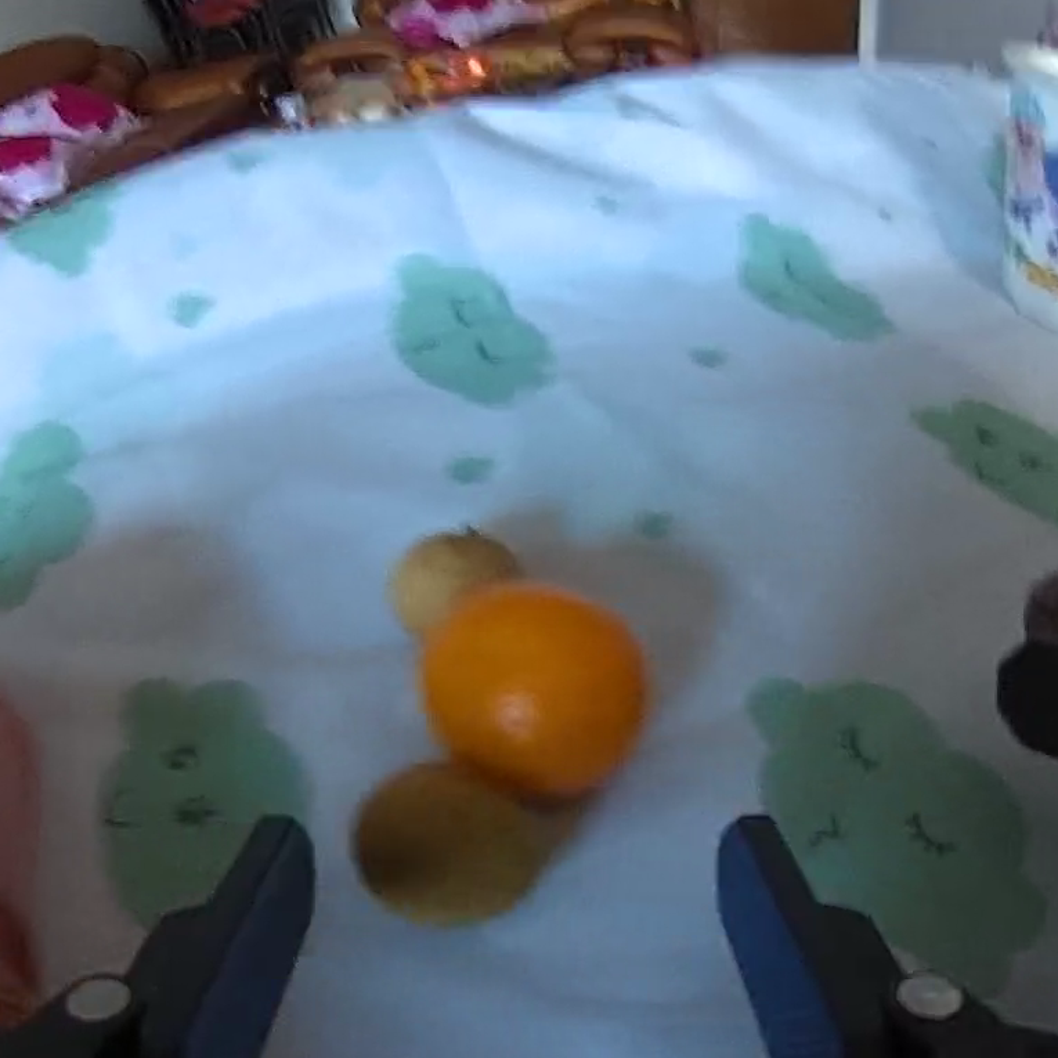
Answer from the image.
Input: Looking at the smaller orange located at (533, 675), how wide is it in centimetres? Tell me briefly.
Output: Around 3.9 cm, I'd say.
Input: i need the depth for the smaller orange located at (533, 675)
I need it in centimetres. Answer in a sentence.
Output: I'd say 13.0 cm.
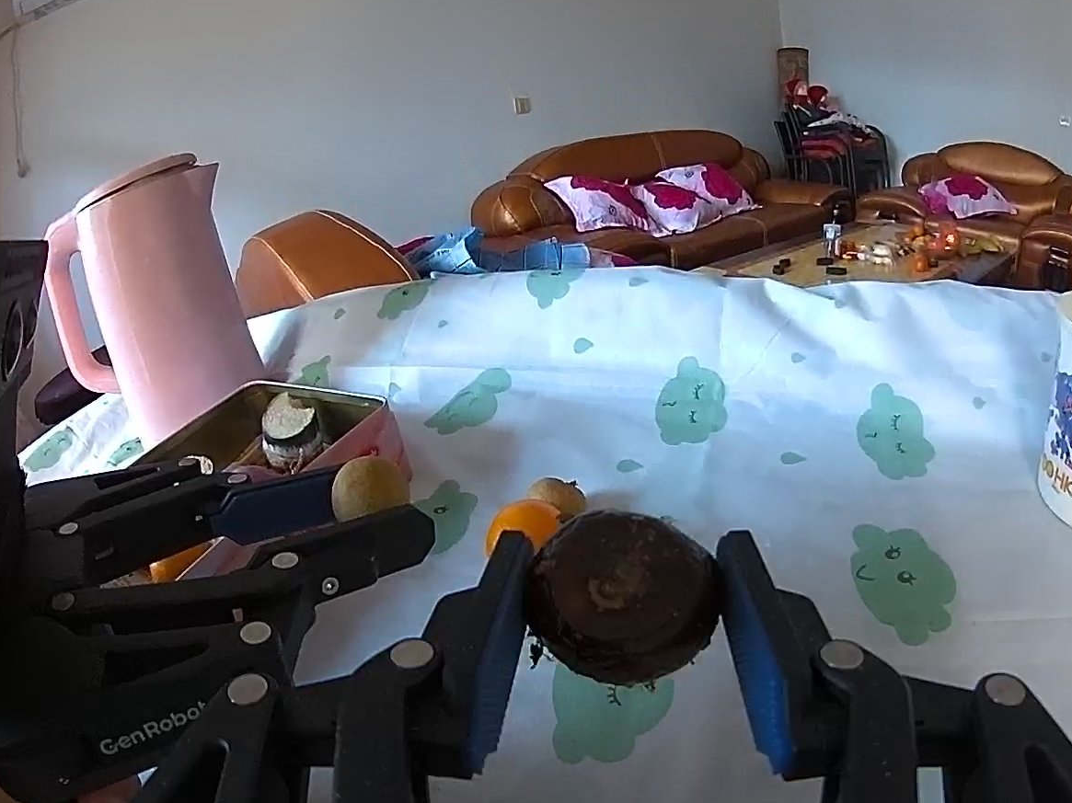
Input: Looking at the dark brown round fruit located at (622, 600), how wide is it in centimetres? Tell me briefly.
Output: Around 3.7 cm, I'd say.
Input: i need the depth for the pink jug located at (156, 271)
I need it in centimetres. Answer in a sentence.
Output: I'd say 31.0 cm.
